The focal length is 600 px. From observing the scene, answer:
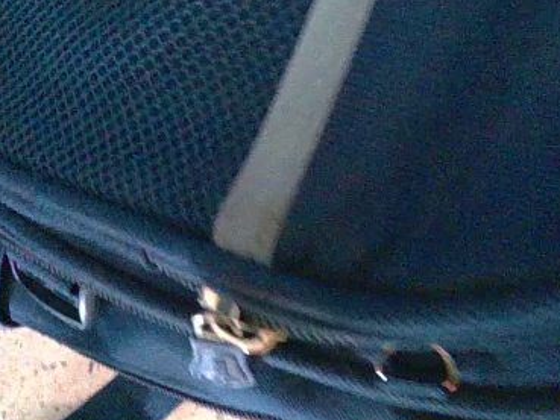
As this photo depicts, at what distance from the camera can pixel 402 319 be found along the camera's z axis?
8.7 centimetres

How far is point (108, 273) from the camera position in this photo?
106mm

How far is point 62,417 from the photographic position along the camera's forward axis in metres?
0.225

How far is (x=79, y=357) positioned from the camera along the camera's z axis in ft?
0.741

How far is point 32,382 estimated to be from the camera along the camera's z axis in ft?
0.756

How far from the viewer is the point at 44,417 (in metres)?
0.228

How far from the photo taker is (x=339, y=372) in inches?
3.84
